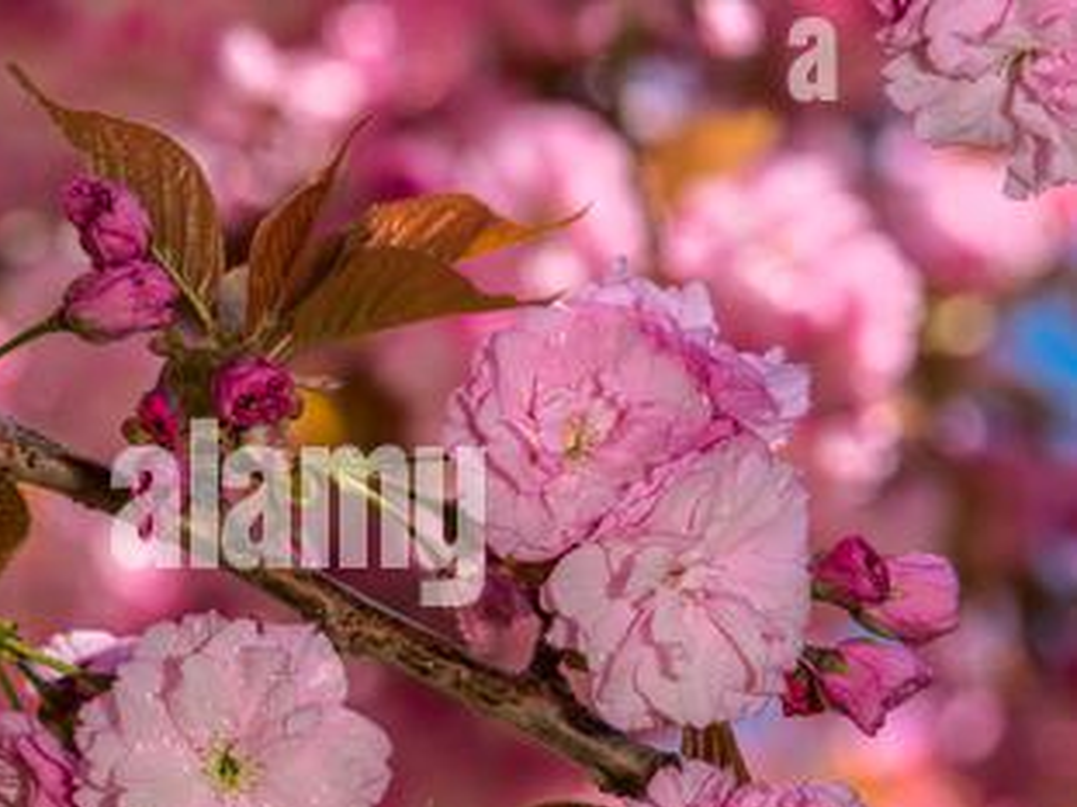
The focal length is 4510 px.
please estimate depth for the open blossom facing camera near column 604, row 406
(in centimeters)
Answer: It's roughly 68.5 cm from the lens.
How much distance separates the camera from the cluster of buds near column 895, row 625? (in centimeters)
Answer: 71.0 cm.
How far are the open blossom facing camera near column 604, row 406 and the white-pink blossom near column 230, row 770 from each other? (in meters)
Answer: 0.081 m
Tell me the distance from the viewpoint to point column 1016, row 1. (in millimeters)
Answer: 720 mm from the camera.
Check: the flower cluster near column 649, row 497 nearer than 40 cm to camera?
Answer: no
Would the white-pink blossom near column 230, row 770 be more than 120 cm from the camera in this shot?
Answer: no
